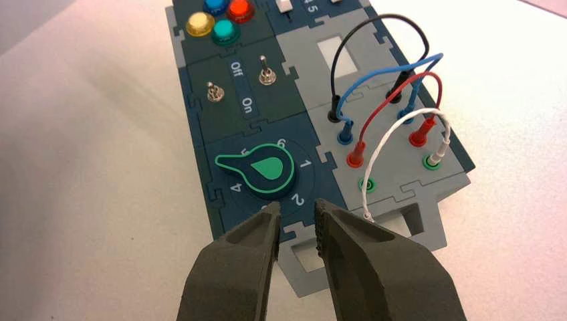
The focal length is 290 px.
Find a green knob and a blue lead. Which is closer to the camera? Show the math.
Green knob: at (264, 169), depth: about 21.9 cm
Blue lead: at (388, 70), depth: about 16.3 cm
Compare the depths: 16.3 < 21.9
Closer: blue lead
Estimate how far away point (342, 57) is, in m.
0.279
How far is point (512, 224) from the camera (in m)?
0.282
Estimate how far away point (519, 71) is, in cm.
34.0
